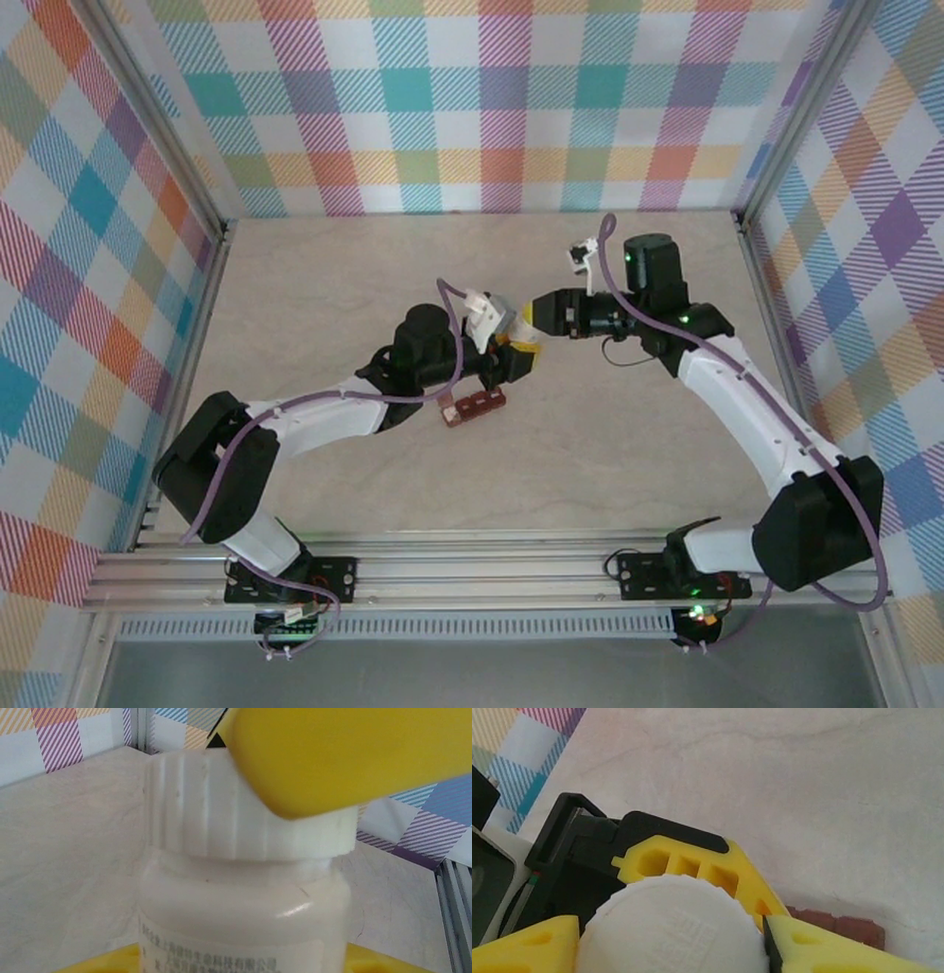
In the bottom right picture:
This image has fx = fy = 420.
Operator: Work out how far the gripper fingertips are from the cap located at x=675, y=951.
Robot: Distance is 1.1 centimetres.
